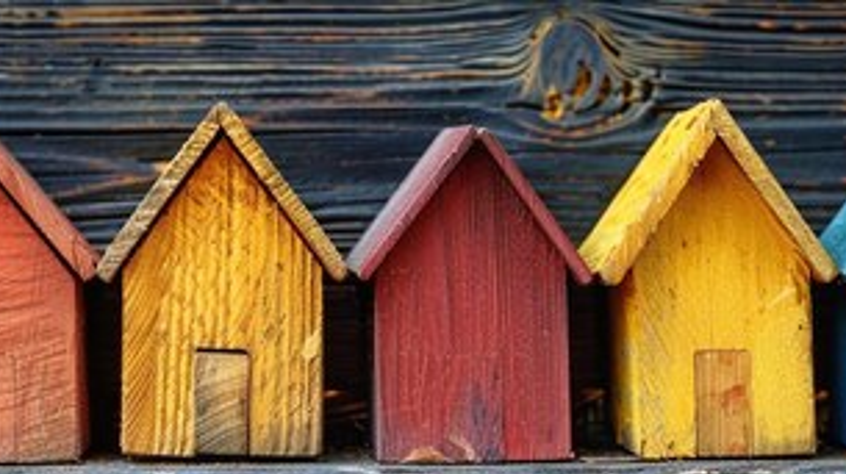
Along the camera's viewing axis, the surface at (153,309) is 0.686 meters out.
In the comparison between the red wooden house at (470,311) and the surface at (447,1), the closer to the camera is the red wooden house at (470,311).
The birdhouse at (708,297) sits 0.692 meters from the camera.
The distance from the camera to the orange wooden house at (220,306) is 0.685 meters.
